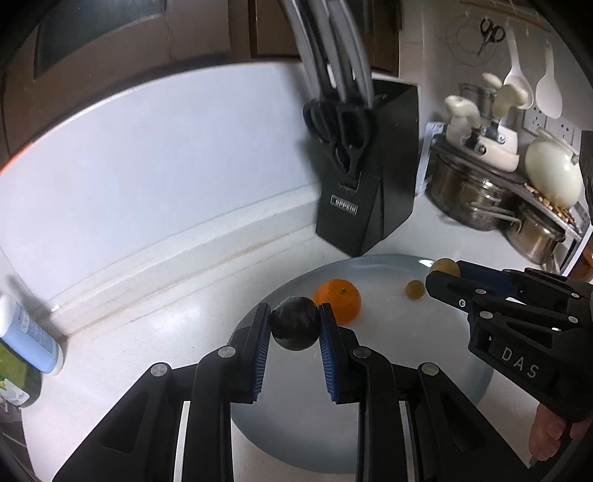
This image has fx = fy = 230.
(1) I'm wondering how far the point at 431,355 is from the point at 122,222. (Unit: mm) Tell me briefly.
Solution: Looks like 369 millimetres.
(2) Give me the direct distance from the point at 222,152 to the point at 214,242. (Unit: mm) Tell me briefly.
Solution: Somewhere around 114 millimetres.
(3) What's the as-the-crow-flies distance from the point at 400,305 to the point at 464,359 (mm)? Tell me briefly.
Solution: approx 104 millimetres
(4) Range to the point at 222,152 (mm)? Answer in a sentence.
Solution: Its depth is about 235 millimetres.
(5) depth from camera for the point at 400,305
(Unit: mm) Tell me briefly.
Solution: Approximately 237 millimetres.
